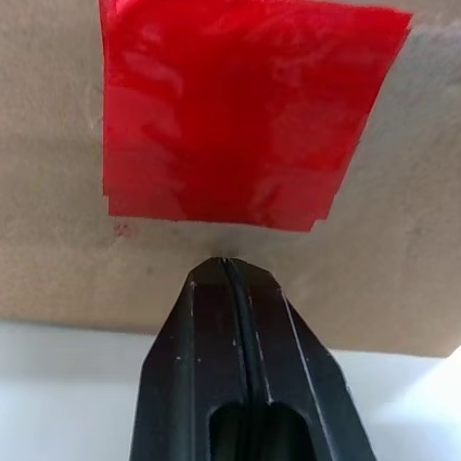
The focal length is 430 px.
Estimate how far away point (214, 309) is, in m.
0.067
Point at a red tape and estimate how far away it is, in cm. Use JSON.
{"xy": [245, 104], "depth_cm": 6.5}
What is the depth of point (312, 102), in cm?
6.7
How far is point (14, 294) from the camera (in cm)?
10.2
